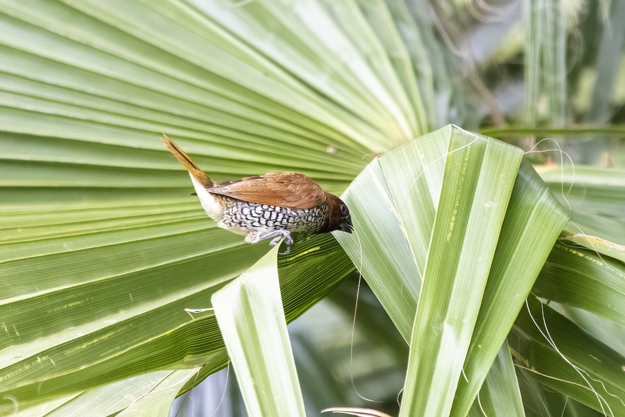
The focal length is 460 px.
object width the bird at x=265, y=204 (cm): 3.3
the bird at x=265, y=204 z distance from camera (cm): 21.4
